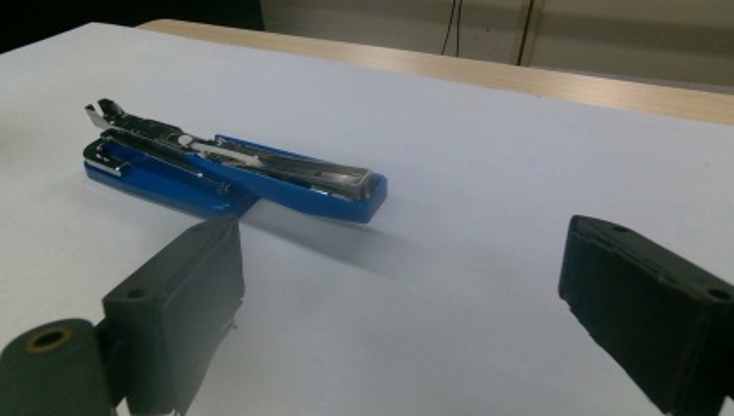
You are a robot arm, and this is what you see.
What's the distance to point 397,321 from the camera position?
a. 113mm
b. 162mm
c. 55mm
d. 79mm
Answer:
b. 162mm
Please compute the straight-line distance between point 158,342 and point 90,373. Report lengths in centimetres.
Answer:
0.9cm
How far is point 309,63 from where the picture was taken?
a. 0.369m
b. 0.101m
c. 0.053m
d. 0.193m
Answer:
a. 0.369m
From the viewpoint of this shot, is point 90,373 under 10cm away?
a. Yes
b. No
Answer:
a. Yes
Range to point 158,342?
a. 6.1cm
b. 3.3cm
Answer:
a. 6.1cm
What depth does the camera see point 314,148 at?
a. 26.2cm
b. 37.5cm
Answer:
a. 26.2cm
